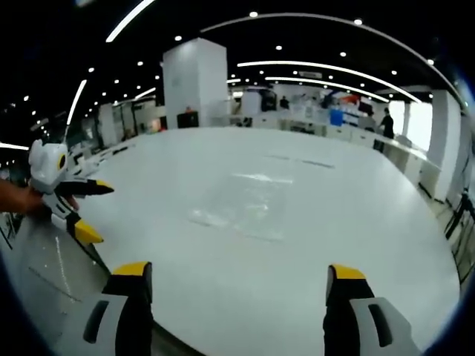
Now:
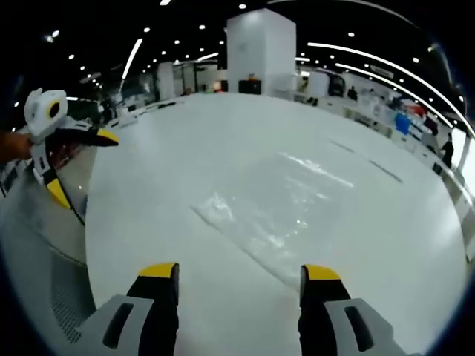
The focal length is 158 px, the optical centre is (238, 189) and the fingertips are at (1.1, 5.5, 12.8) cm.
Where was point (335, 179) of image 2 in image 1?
[278, 181]
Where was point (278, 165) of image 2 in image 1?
[233, 183]
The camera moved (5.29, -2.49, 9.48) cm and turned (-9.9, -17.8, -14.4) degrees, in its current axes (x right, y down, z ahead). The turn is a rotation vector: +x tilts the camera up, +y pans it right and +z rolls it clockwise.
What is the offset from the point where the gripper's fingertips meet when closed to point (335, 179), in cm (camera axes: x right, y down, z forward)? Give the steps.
Same point in image 1: (278, 181)
Lens distortion: too large to triangulate
Estimated depth ≈ 24.4 cm
Right of the camera ≈ 17.6 cm
Down from the camera ≈ -1.9 cm
Offset = (right, down, depth) − fingertips = (17.6, -1.9, 24.4) − (1.1, 5.5, 12.8) = (16.5, -7.4, 11.6) cm
Between the fingers? no
